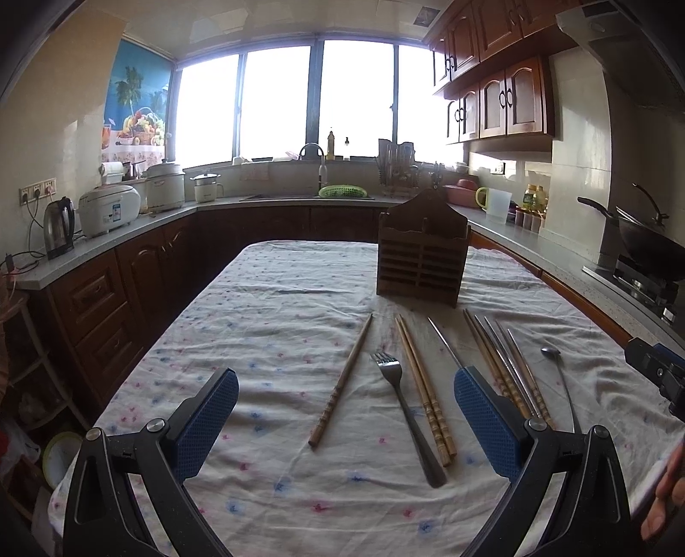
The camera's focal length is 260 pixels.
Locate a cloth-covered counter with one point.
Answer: (266, 300)
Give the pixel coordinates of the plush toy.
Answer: I don't see the plush toy anywhere in the frame.
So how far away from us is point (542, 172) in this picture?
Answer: approximately 1115 mm
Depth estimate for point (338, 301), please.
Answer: approximately 440 mm
